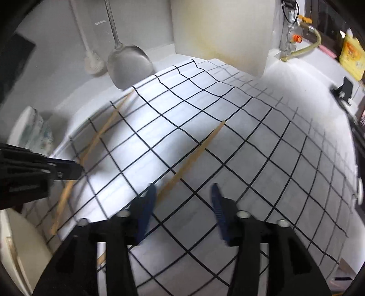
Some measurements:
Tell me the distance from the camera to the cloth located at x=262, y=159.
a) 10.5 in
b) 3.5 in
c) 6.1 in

c) 6.1 in

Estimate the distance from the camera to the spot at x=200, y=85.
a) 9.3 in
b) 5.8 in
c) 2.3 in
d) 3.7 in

a) 9.3 in

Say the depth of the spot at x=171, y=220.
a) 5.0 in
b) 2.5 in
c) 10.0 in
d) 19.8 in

a) 5.0 in

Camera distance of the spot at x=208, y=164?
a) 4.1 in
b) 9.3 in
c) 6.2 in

c) 6.2 in

